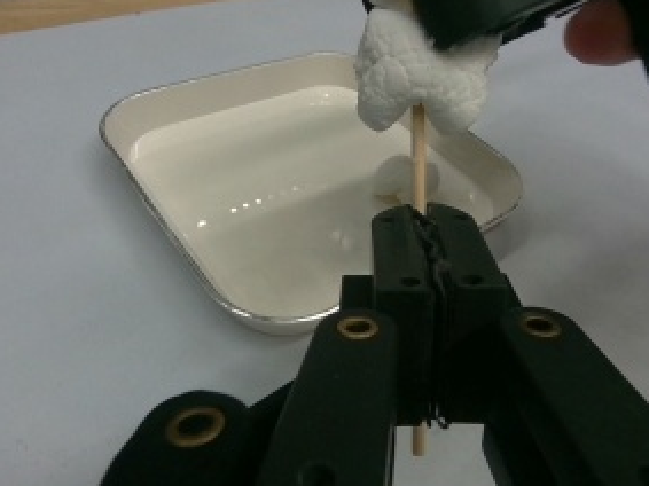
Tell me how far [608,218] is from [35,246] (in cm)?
25.4

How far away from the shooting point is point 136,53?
0.303 m

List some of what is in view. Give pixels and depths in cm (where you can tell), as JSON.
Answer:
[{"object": "white tray", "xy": [239, 228], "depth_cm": 21.2}, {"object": "white marshmallow", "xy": [418, 79]}, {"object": "thin wooden skewer", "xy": [416, 163]}]

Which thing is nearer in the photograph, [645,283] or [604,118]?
[645,283]

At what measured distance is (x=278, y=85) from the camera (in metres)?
0.278

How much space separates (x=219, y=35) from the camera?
1.080 feet

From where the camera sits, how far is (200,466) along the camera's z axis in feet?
0.174

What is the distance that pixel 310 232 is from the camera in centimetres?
21.3

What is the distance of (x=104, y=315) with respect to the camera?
0.181m

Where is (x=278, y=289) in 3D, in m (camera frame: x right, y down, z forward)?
(-0.017, 0.018, 0.191)

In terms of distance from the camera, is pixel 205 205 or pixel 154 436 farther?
pixel 205 205

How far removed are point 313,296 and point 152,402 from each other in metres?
0.064

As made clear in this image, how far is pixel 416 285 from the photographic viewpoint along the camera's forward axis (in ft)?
0.251

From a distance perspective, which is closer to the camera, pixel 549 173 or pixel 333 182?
pixel 333 182

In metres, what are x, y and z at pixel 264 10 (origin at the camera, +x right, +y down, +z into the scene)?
(-0.042, -0.169, 0.361)

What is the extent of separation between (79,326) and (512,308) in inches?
6.01

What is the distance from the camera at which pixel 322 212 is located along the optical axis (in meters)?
0.222

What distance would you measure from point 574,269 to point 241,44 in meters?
0.242
